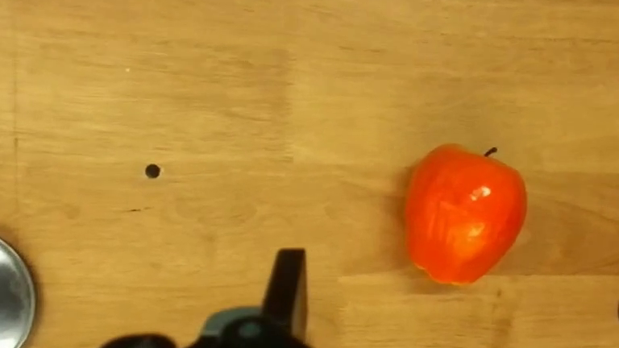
1. Estimate depth: the spot at pixel column 545, row 172.
A: 199 mm B: 832 mm C: 97 mm D: 407 mm
D
2. Give me the depth of the spot at pixel column 302, row 118.
A: 670 mm B: 392 mm C: 230 mm D: 1146 mm
B
3. Camera-to-spot at pixel column 567, row 147 range?
A: 408 mm B: 883 mm
A
4. What distance is the spot at pixel column 276, row 110 from the camera at?
A: 391 mm B: 730 mm C: 1363 mm
A
5. Give me the range from the camera to the spot at pixel column 558, row 163.
A: 408 mm B: 857 mm C: 194 mm
A
6. Using depth, how far is the spot at pixel column 558, row 163 from the spot at pixel column 567, row 147?
12 mm
